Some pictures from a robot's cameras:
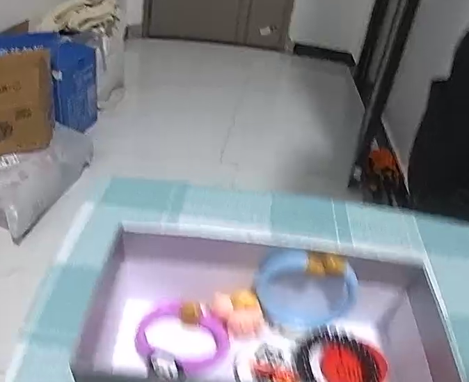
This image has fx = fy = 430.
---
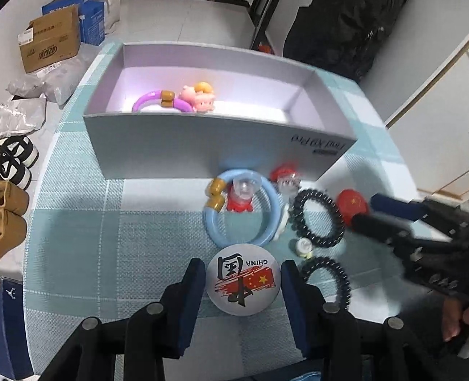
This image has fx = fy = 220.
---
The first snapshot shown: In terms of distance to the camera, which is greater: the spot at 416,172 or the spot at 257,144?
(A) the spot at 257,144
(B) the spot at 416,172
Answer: (A) the spot at 257,144
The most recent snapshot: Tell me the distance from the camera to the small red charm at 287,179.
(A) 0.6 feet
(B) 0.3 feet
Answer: (A) 0.6 feet
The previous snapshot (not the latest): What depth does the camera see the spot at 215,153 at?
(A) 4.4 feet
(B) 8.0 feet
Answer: (A) 4.4 feet
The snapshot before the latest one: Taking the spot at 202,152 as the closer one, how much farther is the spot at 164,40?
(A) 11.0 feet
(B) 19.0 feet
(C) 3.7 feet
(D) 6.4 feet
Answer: (C) 3.7 feet
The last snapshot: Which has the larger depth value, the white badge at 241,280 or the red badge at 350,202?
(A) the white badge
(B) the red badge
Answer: (B) the red badge
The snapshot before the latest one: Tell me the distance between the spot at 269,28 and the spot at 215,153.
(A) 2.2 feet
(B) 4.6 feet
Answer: (B) 4.6 feet
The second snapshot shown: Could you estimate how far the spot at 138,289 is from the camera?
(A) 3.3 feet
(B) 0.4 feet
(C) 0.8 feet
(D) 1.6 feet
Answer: (B) 0.4 feet
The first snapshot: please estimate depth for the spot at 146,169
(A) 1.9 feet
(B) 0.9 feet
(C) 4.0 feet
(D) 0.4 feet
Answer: (C) 4.0 feet
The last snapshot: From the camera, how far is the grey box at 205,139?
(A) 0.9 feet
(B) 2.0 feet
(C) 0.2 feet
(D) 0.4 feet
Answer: (D) 0.4 feet
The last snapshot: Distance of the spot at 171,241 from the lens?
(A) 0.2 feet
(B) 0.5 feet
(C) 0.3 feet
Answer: (B) 0.5 feet
